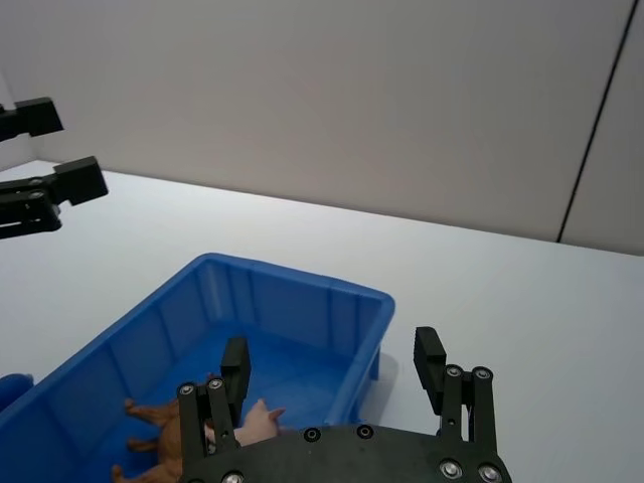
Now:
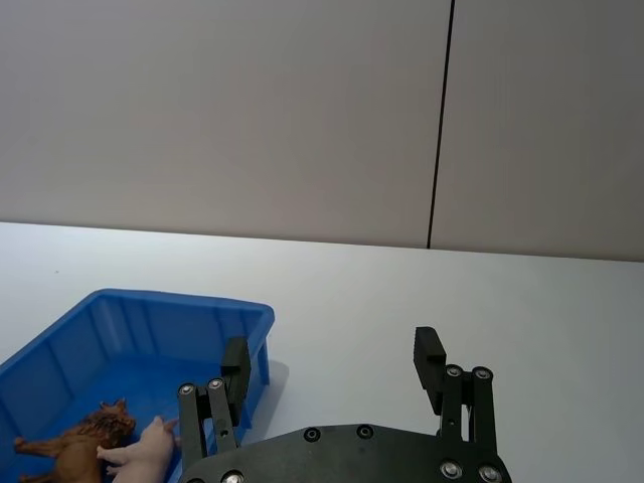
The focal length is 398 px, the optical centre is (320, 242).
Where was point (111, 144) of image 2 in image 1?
[219, 100]
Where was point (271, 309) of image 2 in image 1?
[391, 299]
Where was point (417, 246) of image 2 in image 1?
[545, 238]
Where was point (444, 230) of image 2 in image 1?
[584, 224]
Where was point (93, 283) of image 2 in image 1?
[194, 241]
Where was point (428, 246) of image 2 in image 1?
[558, 239]
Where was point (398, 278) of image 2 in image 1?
[525, 274]
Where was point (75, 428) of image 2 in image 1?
hidden
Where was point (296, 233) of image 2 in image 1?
[403, 210]
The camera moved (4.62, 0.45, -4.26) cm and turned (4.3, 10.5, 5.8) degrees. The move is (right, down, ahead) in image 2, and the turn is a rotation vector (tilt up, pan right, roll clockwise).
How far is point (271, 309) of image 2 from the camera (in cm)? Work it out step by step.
Same point in image 1: (391, 299)
Lens distortion: small
Corrected for the turn = (391, 299) rotated by (-4.3, -10.5, -5.8) degrees = (325, 325)
Parallax in x = 325 - 271 = 54 px
Pixels from centre = 325 - 320 = 5 px
Depth = (focal length * move right - pixels from centre * move ahead) / parallax = (398 * 4.62 - 5 * (-4.26)) / 54 = (1838.76 - (-21.3)) / 54 = 1860.06 / 54 = 34.4 cm
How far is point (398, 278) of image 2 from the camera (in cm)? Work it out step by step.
Same point in image 1: (525, 274)
Lens distortion: small
Corrected for the turn = (525, 274) rotated by (-4.3, -10.5, -5.8) degrees = (444, 285)
Parallax in x = 444 - 398 = 46 px
Pixels from centre = 444 - 320 = 124 px
Depth = (focal length * move right - pixels from centre * move ahead) / parallax = (398 * 4.62 - 124 * (-4.26)) / 46 = (1838.76 - (-528.24)) / 46 = 2367 / 46 = 51.5 cm
